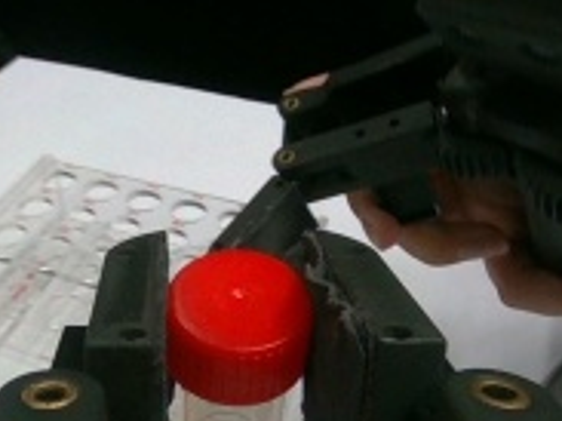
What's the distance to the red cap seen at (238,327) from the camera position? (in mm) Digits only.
88
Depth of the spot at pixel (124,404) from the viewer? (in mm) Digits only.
73
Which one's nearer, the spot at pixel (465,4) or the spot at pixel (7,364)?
spot at pixel (465,4)
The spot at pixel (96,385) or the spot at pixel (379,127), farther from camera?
spot at pixel (379,127)
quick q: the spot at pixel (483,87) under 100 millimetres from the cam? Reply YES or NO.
NO.
